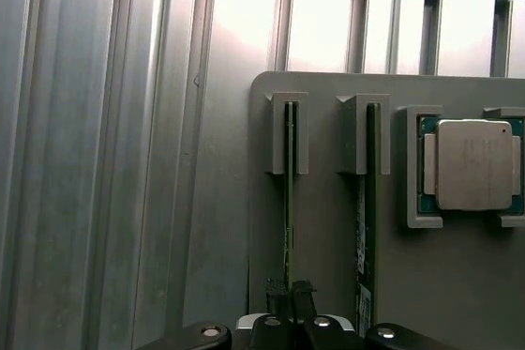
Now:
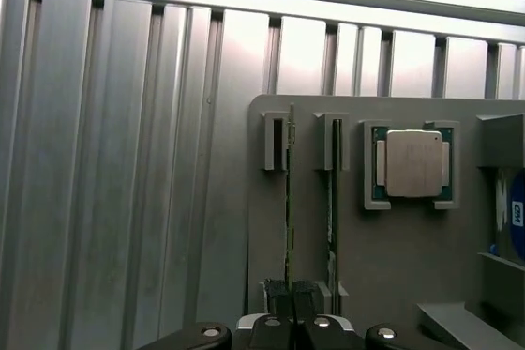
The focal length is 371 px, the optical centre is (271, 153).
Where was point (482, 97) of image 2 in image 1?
out of view
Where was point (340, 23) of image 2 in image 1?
out of view
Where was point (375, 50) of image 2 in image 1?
[416, 16]
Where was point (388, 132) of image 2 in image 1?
[440, 122]
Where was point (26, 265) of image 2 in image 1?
out of view
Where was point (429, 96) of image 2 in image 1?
[489, 76]
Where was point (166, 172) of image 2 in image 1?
[138, 176]
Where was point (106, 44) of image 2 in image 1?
[57, 3]
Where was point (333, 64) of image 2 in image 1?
[360, 35]
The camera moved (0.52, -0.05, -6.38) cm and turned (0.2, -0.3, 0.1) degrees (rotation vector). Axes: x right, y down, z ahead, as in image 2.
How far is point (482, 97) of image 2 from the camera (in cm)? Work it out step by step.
Match in image 1: out of view, so can't triangulate
Depth ≈ 26.1 cm
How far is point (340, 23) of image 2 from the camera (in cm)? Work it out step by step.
Match in image 1: out of view, so can't triangulate
Depth ≈ 25.7 cm
